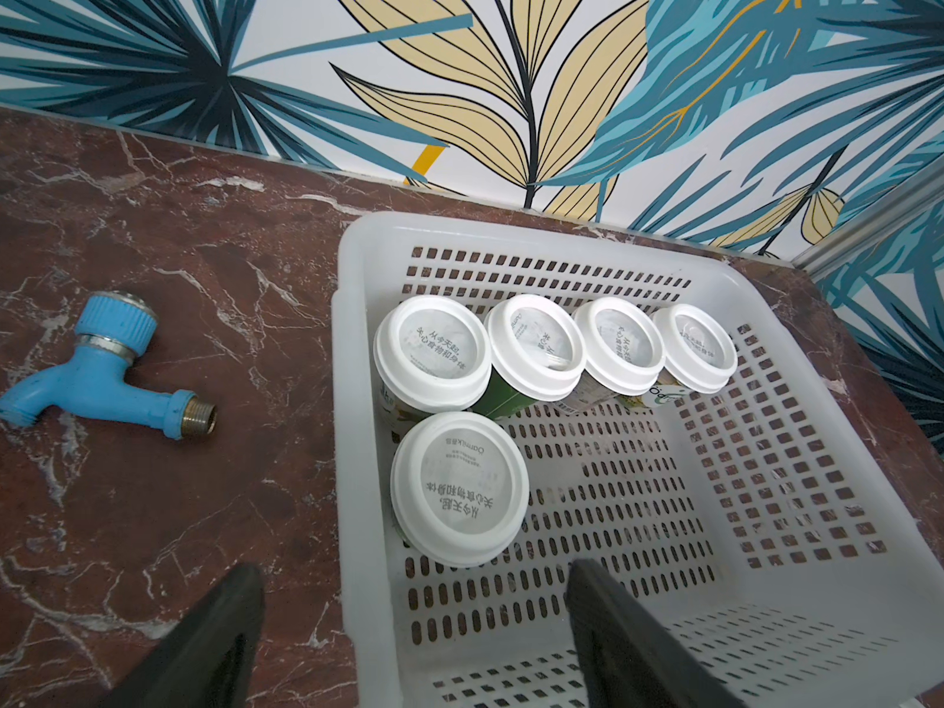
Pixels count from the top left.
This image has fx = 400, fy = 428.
If a robot used the cup at [460, 480]'s position as its estimate of where the small blue tap fitting at [82, 387] is, which way would that estimate be off in the image, left or right?
right
Camera's view: is rightward or leftward the way to push the small blue tap fitting at [82, 387] so it ends up touching the cup at [460, 480]?
rightward
If only the right half of the picture were blacked out, would the pale perforated basket at [731, 502] be mostly blacked out too?
yes
